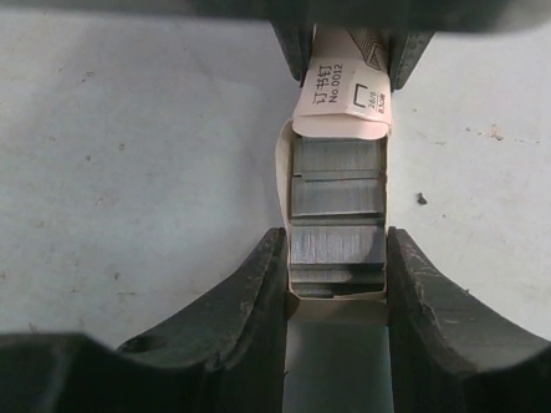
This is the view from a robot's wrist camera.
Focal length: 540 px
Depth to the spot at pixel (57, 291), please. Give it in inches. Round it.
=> approx. 6 inches
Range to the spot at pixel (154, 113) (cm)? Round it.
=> approx. 18 centimeters
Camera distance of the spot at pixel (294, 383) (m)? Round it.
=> approx. 0.14 meters
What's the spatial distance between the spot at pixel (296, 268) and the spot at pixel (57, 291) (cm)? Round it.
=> approx. 7 centimeters
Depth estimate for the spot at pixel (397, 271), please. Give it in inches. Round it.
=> approx. 4 inches
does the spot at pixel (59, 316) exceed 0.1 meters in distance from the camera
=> yes
